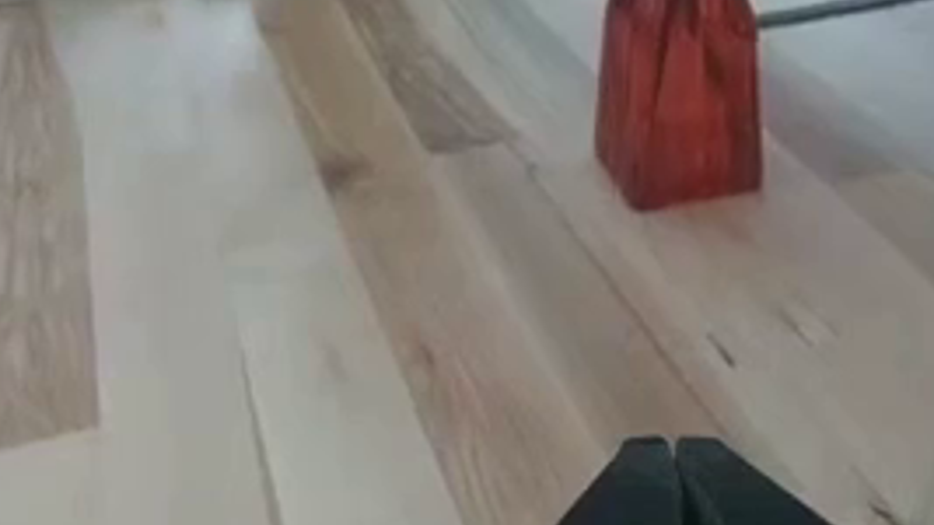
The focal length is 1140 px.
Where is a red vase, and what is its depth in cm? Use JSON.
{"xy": [680, 68], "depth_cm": 39.5}
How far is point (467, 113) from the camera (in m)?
0.482
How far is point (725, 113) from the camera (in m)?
0.404
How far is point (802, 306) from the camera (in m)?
0.368
